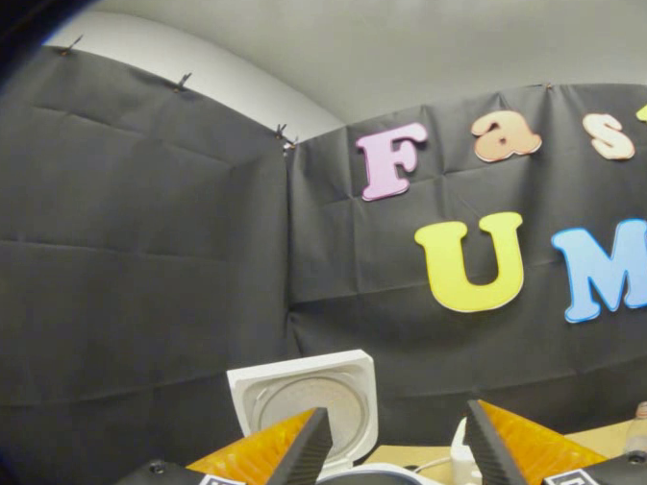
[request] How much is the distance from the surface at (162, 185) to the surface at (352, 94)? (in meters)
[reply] 2.825 m.
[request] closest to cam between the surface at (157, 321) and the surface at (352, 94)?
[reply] The surface at (157, 321).
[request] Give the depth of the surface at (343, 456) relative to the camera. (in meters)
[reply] 0.438 m.
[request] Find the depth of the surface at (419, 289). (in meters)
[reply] 0.920 m.
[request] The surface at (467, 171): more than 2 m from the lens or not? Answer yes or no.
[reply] No.
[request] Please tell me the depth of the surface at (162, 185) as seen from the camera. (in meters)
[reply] 0.908 m.
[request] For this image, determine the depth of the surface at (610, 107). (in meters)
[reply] 0.712 m.
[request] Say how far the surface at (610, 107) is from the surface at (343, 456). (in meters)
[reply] 1.594 m.
